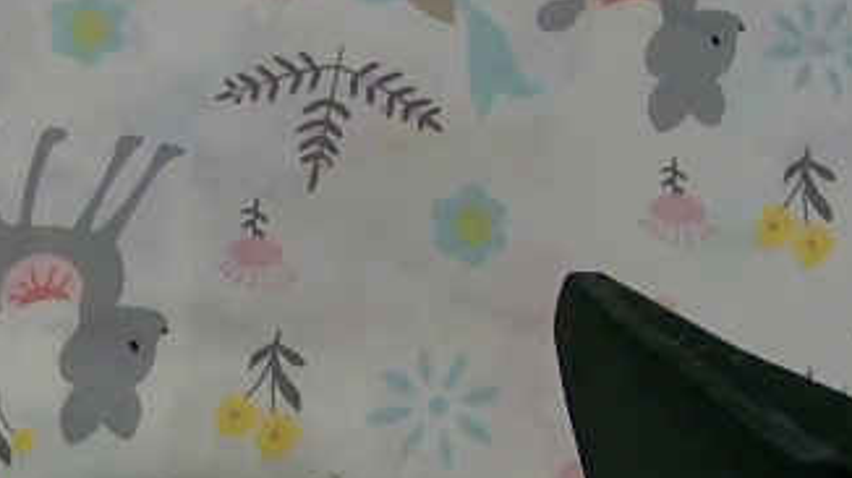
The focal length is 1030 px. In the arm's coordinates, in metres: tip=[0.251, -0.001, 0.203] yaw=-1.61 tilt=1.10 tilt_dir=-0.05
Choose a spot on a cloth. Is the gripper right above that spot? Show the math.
Cloth: pixel (260, 103)
Spot straight below the gripper: (263, 351)
Gap right in the image ≈ -0.002 m
Gap up in the image ≈ 0.083 m
Image right, in the arm's axes = (cos(yaw), sin(yaw)) = (cos(-1.61), sin(-1.61)) = (-0.039, -0.999)
Image up, in the arm's axes = (-sin(yaw), cos(yaw)) = (0.999, -0.039)
Move = gap right × image right + gap up × image up = -0.002 × (-0.039, -0.999) + 0.083 × (0.999, -0.039) = (0.083, -0.001) m
Goal = tip + move = (0.251, -0.001) + (0.083, -0.001) = (0.334, -0.002) m
Length of the move = √(0.083² + (-0.001)²) = 0.083 m
Lined up (within 0.02 m)? 0.083 ≥ 0.02, so no
